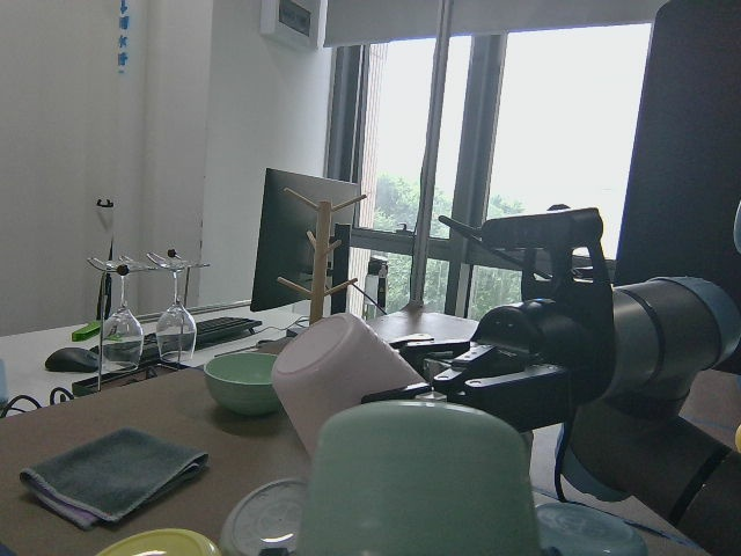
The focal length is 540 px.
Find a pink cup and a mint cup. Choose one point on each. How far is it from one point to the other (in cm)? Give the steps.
Pink cup: at (337, 371), depth ≈ 27.1 cm
Mint cup: at (417, 475), depth ≈ 11.3 cm
Offset in the image plane ≈ 2.7 cm
Depth offset = 27.1 − 11.3 = 15.8 cm
Straight-line distance = √(offset in the image plane² + depth offset²) = √(2.7² + 15.8²) = 16.0 cm
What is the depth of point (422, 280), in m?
1.531
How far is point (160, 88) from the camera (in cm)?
248.8
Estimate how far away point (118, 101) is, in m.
2.504
